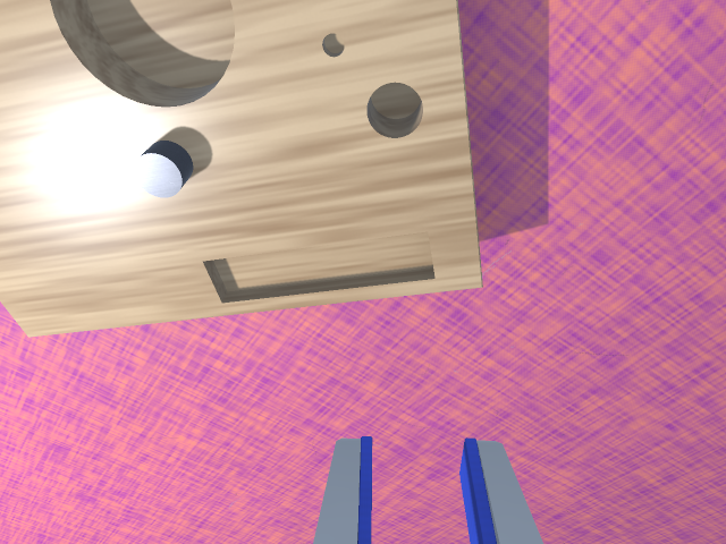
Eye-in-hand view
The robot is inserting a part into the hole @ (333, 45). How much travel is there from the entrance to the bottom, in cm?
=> ~0.4 centimeters
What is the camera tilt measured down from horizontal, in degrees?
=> ~53 degrees
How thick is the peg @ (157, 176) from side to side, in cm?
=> ~1.6 centimeters
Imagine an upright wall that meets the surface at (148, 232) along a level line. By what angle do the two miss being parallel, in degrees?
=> ~90 degrees
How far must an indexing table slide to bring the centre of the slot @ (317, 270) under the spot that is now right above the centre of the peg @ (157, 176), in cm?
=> ~6.5 centimeters
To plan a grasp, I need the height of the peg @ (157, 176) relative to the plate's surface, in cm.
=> ~1.1 centimeters
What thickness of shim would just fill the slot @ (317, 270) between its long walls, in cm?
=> ~2.2 centimeters
